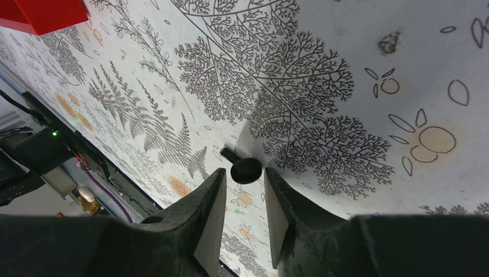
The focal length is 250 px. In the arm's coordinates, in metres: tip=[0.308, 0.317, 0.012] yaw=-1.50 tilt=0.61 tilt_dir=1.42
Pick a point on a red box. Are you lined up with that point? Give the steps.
Red box: at (34, 17)
Where the gripper would land, going straight down: (245, 171)
Error right in the picture: about -0.128 m
Error up in the picture: about 0.072 m
Picture right, in the arm's axes = (cos(yaw), sin(yaw)) = (cos(-1.50), sin(-1.50)) = (0.071, -0.997)
Picture up, in the arm's axes = (-sin(yaw), cos(yaw)) = (0.997, 0.071)
Move = error right * picture right + error up * picture up = -0.128 * (0.071, -0.997) + 0.072 * (0.997, 0.071) = (0.063, 0.133) m
Goal = tip + move = (0.308, 0.317) + (0.063, 0.133) = (0.371, 0.450) m
Length of the move = sqrt(0.063^2 + 0.133^2) = 0.147 m
Lined up (within 0.02 m)? 0.147 >= 0.02, so no
